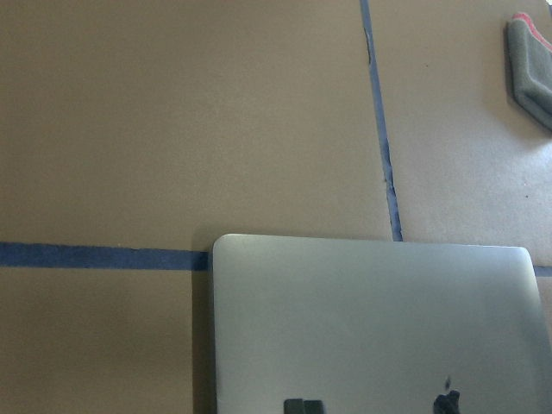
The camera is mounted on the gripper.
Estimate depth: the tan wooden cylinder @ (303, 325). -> I don't see any tan wooden cylinder in this image.
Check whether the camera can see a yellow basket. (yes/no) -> No.
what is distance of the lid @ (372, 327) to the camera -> About 24.2 centimetres.
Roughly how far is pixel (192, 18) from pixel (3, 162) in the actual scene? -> About 13.4 centimetres.
